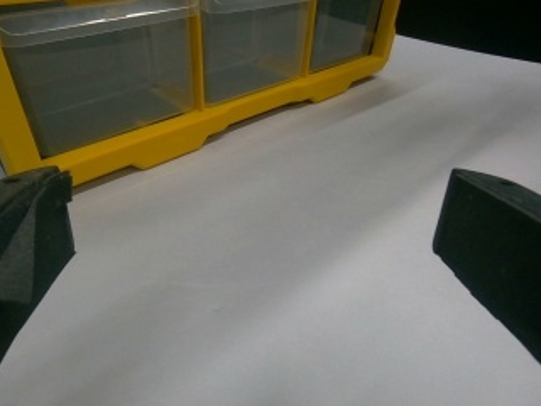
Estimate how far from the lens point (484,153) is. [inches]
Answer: 12.1 inches
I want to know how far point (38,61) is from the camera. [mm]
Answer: 175 millimeters
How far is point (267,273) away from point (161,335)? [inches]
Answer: 2.4 inches
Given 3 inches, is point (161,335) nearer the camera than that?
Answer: no
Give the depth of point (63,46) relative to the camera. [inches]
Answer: 7.1 inches
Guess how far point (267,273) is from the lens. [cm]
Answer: 18.8 centimeters
